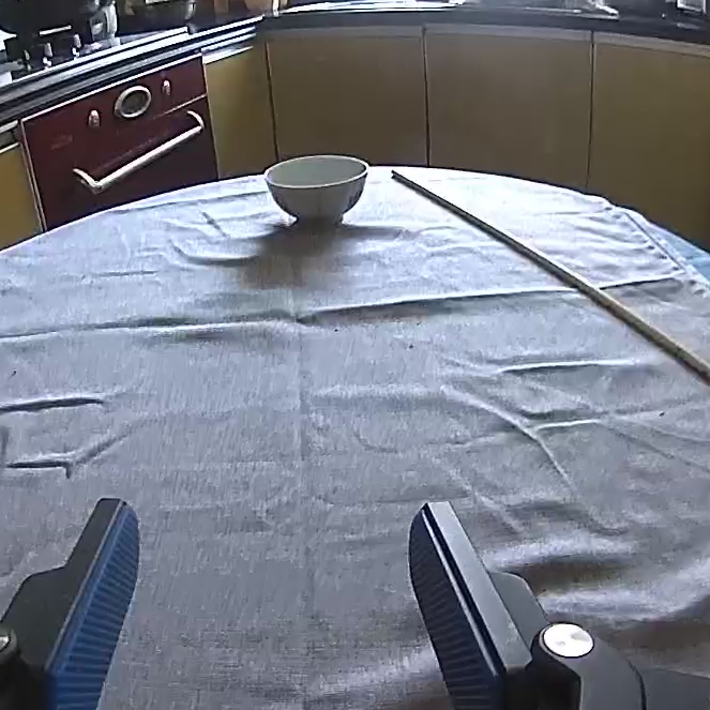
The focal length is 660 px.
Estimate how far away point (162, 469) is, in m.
0.411
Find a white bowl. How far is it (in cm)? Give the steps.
Location: (337, 191)
Opposite edges: (269, 188), (363, 188)
Size in the image = 363 - 269 = 94 px
Actual size ~ 10.1 cm
Depth = focal length * actual size / size in the image = 660 * 10.1 / 94 = 70.9 cm
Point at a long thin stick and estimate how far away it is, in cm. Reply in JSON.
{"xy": [629, 316], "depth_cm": 49.3}
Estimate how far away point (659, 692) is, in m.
0.068
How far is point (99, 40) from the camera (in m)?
1.343
